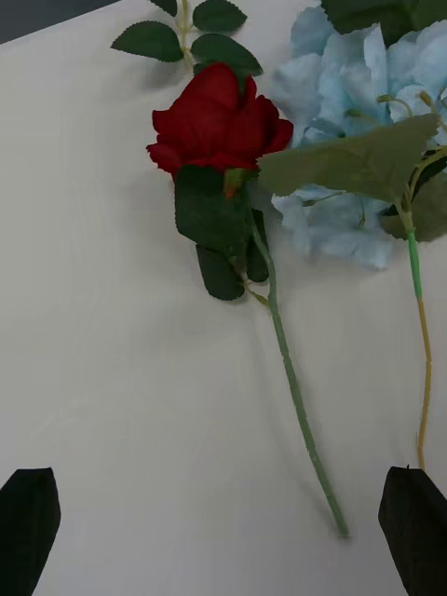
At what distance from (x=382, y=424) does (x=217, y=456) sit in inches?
4.63

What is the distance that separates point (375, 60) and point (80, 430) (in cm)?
28.7

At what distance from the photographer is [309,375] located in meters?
0.259

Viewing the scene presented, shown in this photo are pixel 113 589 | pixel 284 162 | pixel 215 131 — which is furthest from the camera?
pixel 113 589

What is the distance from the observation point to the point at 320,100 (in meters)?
0.208

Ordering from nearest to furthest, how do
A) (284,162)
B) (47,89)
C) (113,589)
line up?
(284,162) → (113,589) → (47,89)

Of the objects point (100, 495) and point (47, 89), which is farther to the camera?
point (47, 89)

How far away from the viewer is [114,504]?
0.797 ft

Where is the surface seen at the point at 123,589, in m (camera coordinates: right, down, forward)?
(-0.064, 0.190, 0.235)

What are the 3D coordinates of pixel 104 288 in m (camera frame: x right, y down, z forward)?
(-0.085, -0.007, 0.266)

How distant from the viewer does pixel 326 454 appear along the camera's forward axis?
9.88 inches

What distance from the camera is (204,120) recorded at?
0.684 feet

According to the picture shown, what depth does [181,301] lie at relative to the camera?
265 millimetres

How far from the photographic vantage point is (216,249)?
0.792 feet

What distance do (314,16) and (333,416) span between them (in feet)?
0.872

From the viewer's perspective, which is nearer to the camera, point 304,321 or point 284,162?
point 284,162

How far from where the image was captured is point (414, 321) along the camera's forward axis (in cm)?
26.7

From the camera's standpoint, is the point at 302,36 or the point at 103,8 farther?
the point at 103,8

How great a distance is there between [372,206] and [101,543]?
299 mm

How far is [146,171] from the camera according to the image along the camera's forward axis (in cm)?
28.0

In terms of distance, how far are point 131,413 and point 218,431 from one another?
6.1 centimetres

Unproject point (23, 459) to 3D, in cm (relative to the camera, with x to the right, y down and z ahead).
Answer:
(-13.4, 11.0, 24.6)

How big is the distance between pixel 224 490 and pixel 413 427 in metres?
0.138
